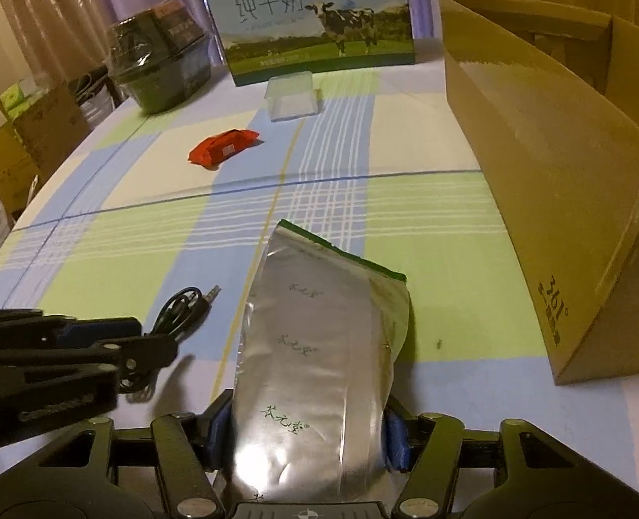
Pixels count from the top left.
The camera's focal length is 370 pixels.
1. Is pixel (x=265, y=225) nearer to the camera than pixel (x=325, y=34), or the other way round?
It looks like pixel (x=265, y=225) is nearer.
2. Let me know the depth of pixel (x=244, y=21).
It's 45.8 centimeters away.
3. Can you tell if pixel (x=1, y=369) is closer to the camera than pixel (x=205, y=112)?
Yes.
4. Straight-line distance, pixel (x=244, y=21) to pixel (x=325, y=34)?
About 11.6 centimeters apart.
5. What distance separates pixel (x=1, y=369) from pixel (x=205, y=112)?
46.4 centimeters or so.
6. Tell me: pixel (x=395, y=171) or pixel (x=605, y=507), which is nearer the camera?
The nearer one is pixel (x=605, y=507).
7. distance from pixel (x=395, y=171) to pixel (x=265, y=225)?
About 11.5 centimeters, straight-line.
